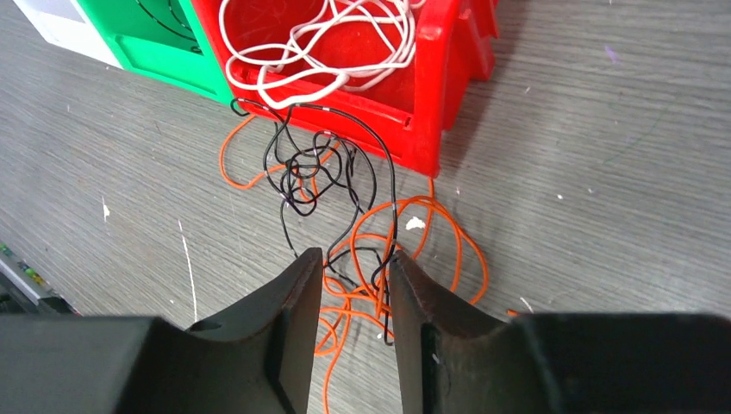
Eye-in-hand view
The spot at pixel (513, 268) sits 17.1 cm from the camera.
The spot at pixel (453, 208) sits 18.4 cm from the camera.
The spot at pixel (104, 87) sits 32.9 cm from the camera.
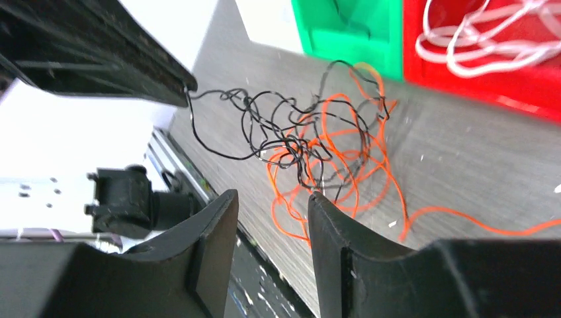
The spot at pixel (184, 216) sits 43.4 cm from the camera.
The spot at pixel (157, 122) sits 69.1 cm from the camera.
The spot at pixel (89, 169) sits 64.6 cm from the camera.
